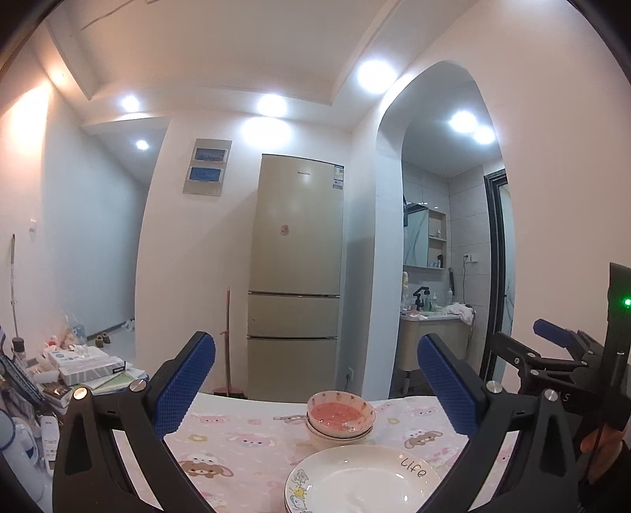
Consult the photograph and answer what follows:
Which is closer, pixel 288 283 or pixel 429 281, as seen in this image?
pixel 288 283

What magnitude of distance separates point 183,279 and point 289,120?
5.383 feet

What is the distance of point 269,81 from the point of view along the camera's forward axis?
1548 millimetres

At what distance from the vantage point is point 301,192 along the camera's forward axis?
54.32 inches

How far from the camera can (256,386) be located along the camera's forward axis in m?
1.235

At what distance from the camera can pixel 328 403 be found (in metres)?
0.411

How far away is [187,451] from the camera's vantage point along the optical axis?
0.276 metres

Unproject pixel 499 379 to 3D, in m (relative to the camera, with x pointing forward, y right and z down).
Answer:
(1.525, 1.682, 1.051)

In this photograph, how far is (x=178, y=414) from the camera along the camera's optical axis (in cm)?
6.9

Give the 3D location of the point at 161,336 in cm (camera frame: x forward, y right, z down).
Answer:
(152.8, -116.7, 56.1)

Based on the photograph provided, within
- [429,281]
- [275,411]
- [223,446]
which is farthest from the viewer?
[429,281]

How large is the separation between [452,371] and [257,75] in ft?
7.068

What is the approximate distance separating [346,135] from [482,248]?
169.0 centimetres

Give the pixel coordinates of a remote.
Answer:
(49,434)

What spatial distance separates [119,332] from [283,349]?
3109mm

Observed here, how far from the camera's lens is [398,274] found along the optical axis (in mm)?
1603

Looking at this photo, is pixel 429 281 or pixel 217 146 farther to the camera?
pixel 429 281

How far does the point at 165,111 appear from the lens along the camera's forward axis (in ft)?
5.309
